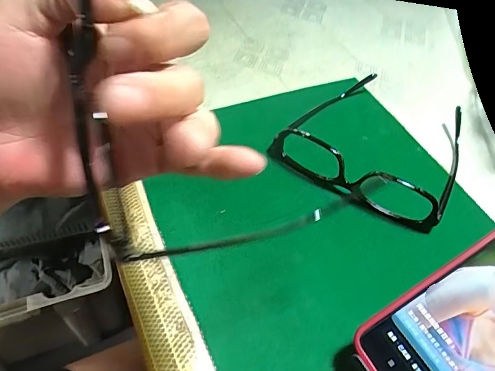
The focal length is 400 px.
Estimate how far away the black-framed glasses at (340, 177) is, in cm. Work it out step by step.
Edge pixels: (278, 133), (446, 205)
True span ≈ 16.6 cm
Span in the image = √((446 - 278)² + (205 - 133)²) = 183 px
Depth = focal length × true span / span in the image = 400 × 16.6 / 183 = 36.3 cm
